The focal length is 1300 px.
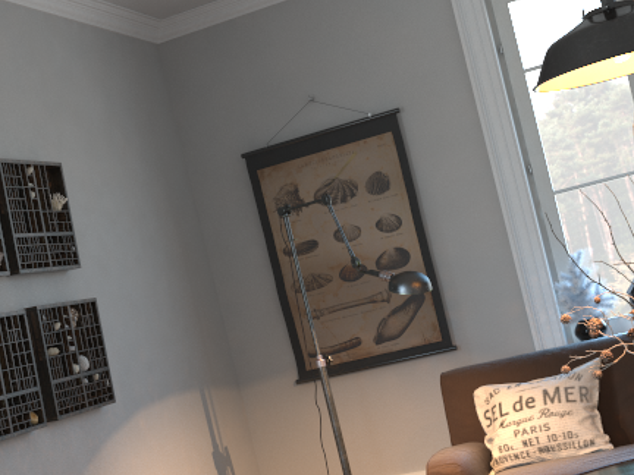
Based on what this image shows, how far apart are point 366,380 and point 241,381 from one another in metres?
0.63

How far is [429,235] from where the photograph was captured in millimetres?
6045

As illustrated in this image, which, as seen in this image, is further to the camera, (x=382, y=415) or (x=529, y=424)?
(x=382, y=415)

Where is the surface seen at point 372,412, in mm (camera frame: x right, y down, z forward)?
(258, 827, 6142)

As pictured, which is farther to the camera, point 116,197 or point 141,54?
point 141,54

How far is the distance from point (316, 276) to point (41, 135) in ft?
5.42

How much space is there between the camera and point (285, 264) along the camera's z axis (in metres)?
6.21

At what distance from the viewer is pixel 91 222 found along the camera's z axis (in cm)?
527

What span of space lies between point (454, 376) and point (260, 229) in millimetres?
1344

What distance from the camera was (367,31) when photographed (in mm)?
6114

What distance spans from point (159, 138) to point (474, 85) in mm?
1473

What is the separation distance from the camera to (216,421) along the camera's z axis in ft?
19.6

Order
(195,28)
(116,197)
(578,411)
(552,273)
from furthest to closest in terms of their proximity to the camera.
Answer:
1. (195,28)
2. (552,273)
3. (116,197)
4. (578,411)

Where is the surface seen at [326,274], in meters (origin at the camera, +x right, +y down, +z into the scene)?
(0.04, 0.18, 6.15)

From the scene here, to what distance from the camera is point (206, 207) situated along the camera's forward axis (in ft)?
20.9

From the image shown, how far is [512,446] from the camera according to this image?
16.7 ft

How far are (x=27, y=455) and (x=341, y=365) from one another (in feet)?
6.90

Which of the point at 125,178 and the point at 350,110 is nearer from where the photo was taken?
the point at 125,178

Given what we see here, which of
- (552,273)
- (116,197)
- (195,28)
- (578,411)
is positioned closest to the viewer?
(578,411)

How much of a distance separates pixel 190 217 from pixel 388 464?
59.4 inches

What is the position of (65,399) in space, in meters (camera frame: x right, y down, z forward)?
(-0.90, 0.58, 4.58)

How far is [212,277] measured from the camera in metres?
6.35

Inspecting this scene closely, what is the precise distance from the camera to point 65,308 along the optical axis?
4.74 m
